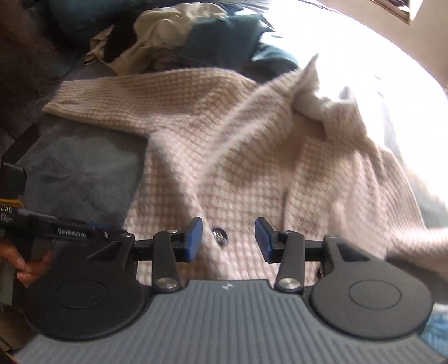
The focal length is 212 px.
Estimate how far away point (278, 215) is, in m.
0.277
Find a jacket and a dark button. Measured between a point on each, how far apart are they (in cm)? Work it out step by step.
Jacket: at (238, 156), depth ≈ 30.0 cm
Dark button: at (219, 236), depth ≈ 25.6 cm
Difference across the image ≈ 10.7 cm
Depth difference = 30.0 − 25.6 = 4.4 cm
Distance = √(difference across the image² + depth difference²) = √(10.7² + 4.4²) = 11.6 cm
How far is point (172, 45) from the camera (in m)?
0.377
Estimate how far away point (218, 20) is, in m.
0.346
